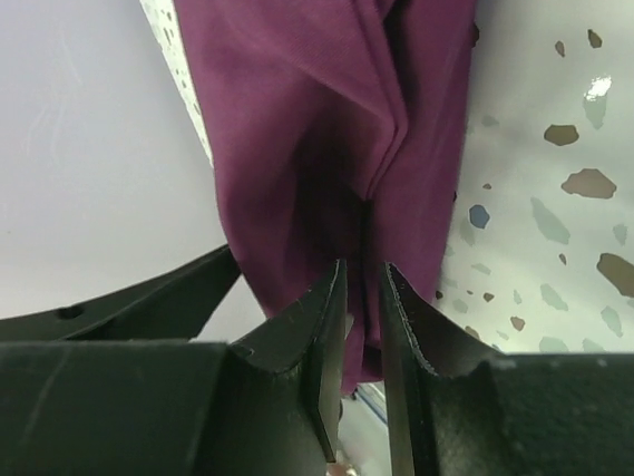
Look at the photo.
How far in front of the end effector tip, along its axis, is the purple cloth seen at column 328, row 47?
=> 3.2 centimeters
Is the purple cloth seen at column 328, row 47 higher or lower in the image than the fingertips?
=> higher
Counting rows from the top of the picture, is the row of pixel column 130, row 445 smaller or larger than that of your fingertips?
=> larger
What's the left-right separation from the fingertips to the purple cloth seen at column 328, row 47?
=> 0.9 centimeters to the left
